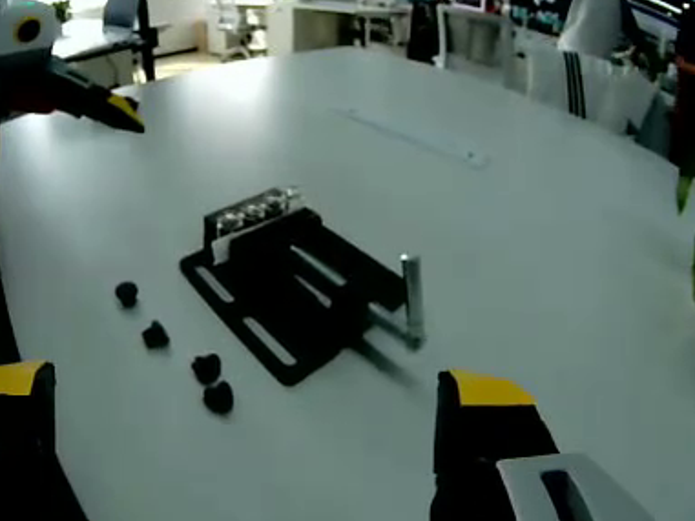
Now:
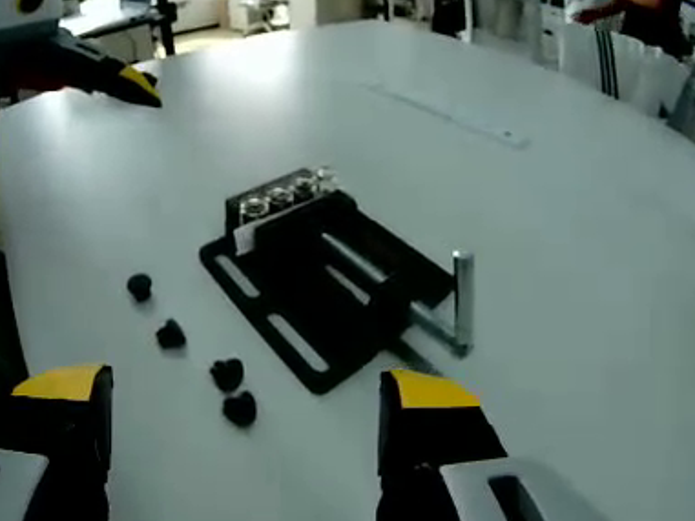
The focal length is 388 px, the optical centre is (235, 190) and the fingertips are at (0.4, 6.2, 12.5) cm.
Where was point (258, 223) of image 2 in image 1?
[233, 236]
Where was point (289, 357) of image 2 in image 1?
[261, 354]
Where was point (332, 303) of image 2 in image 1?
[299, 306]
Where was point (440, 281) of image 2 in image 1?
[398, 287]
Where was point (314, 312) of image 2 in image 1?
[283, 315]
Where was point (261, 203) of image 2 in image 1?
[236, 218]
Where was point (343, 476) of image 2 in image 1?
[314, 461]
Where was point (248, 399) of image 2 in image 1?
[225, 389]
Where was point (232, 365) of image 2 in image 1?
[211, 359]
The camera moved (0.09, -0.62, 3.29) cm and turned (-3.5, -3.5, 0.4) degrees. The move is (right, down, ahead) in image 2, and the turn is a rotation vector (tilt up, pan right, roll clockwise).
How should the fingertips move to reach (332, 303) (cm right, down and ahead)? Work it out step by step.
Match in image 1: (299, 306)
Lens distortion: small
Without the rotation = (299, 306) rotated by (3.5, 3.5, -0.4) degrees = (323, 281)
Disparity in y = 281 - 303 = -22 px
Pixels from centre = 281 - 190 = 91 px
Depth = (focal length * move down - pixels from centre * move ahead) / disparity = (388 * (-0.62) - 91 * 3.29) / (-22) = (-240.56 - 299.39) / (-22) = -539.95 / (-22) = 24.5 cm
Right of the camera ≈ 6.4 cm
Down from the camera ≈ 7.5 cm
Offset = (right, down, depth) - fingertips = (6.4, 7.5, 24.5) - (0.4, 6.2, 12.5) = (6.0, 1.3, 12.0) cm
Would the fingertips close on that exact spot? no
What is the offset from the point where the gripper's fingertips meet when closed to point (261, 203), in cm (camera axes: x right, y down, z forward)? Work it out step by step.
Match in image 1: (236, 218)
Lens distortion: too large to triangulate
Depth by eye ≈ 27.3 cm
Right of the camera = (x - centre x) * depth / focal length = (261 - 235) * 27.3 / 388 = 1.8 cm
Down from the camera = (y - centre y) * depth / focal length = (203 - 190) * 27.3 / 388 = 0.9 cm
Offset = (right, down, depth) - fingertips = (1.8, 0.9, 27.3) - (0.4, 6.2, 12.5) = (1.4, -5.3, 14.8) cm
Would the fingertips close on that exact spot? no
